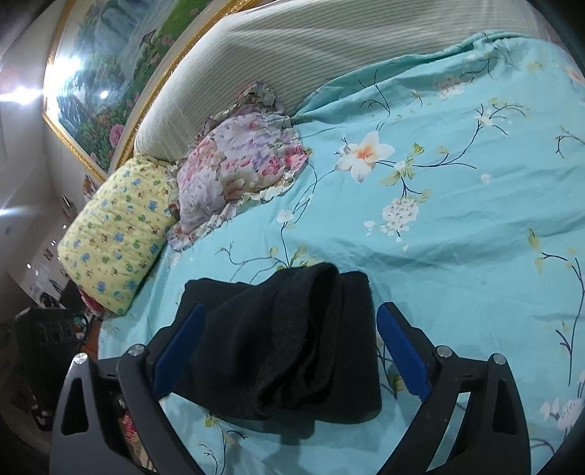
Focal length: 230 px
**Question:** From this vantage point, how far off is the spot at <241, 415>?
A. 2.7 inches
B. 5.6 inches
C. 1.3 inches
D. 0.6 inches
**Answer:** B

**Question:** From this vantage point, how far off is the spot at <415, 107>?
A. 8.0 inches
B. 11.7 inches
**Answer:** B

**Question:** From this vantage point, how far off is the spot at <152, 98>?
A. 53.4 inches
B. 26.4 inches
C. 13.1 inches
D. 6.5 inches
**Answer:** B

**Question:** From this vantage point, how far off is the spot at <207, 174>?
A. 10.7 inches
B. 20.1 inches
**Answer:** B

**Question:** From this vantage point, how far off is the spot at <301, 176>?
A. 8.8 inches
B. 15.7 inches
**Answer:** B

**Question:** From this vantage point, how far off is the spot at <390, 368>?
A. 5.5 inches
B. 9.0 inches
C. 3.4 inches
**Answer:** A

